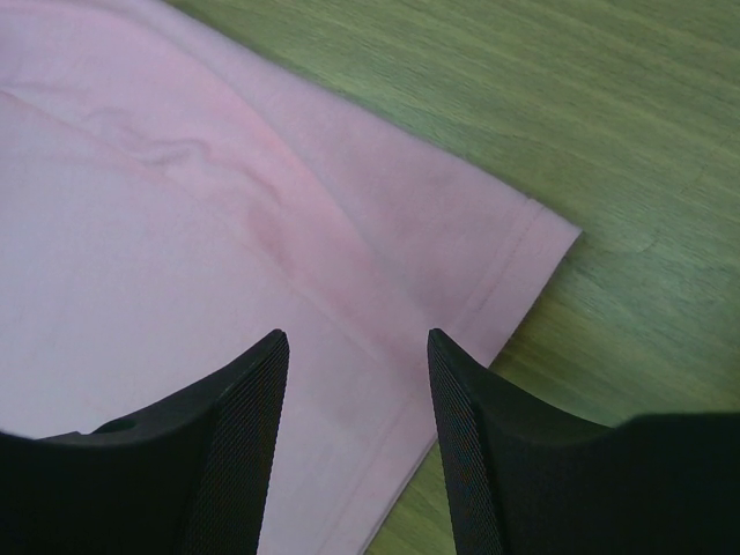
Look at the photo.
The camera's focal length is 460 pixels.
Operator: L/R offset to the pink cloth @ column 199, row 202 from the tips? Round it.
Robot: left: 9 centimetres
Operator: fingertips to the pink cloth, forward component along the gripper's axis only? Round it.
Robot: roughly 11 centimetres
